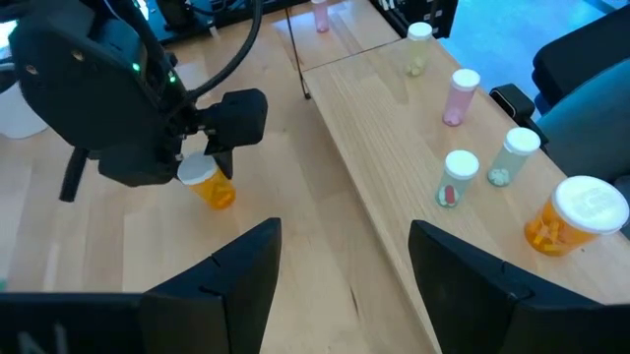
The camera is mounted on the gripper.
If a radar at the camera scanned the scene, which of the orange bottle at (200, 175) or the white cap at (589, 203) would give the longer echo delay?
the orange bottle

In a camera coordinate system whose z axis points into the scene, would the orange bottle at (200, 175) sit at a lower z than the white cap at (589, 203)?
no

Hooking the white cap at (589, 203) and towing it leftward across the picture would take it which way, toward the centre or away from the centre?
toward the centre

Were the wrist camera rolled upside down about its lens axis, would the orange bottle at (200, 175) show up to the left or right of the white cap at (589, 203)?
right

